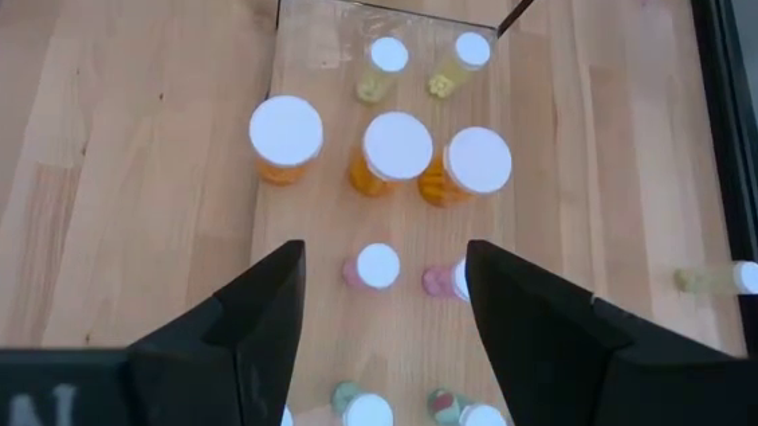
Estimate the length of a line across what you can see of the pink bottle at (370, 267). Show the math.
Real size: about 2.5 cm
Edges: (370, 245), (370, 288)
Size in pixels = 288 - 245 = 43 px
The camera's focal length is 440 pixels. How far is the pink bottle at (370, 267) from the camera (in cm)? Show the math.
Distance = focal length * real size / size in pixels = 440 * 2.5 / 43 = 25.6 cm
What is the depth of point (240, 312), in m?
0.071
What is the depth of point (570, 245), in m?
0.409
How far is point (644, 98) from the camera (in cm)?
46.8
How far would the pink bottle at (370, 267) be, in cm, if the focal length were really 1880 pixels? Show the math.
Distance = focal length * real size / size in pixels = 1880 * 2.5 / 43 = 109.3 cm
